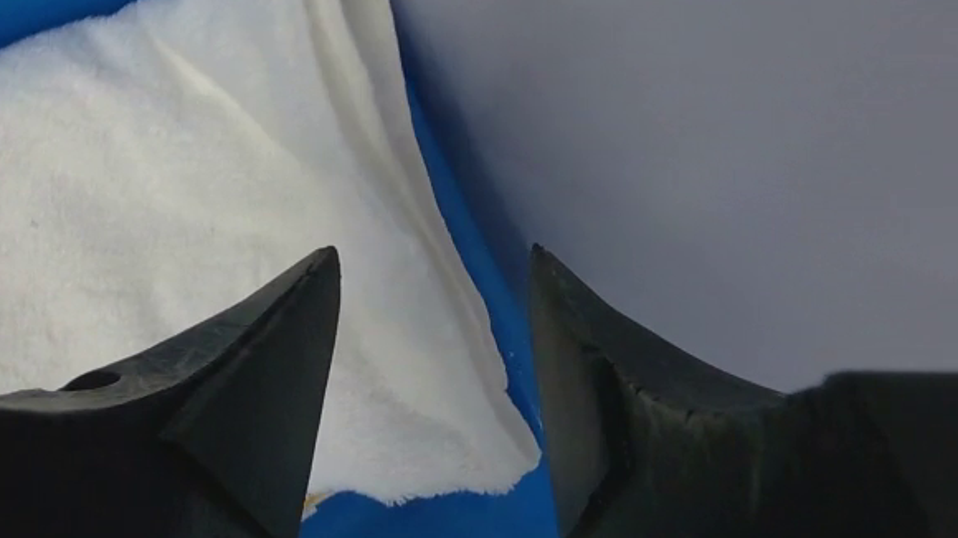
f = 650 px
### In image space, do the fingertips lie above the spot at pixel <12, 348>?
Yes.

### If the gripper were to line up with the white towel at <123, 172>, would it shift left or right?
Left.

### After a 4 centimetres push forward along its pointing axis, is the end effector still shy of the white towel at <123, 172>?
Yes.

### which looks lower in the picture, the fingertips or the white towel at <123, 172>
The fingertips.

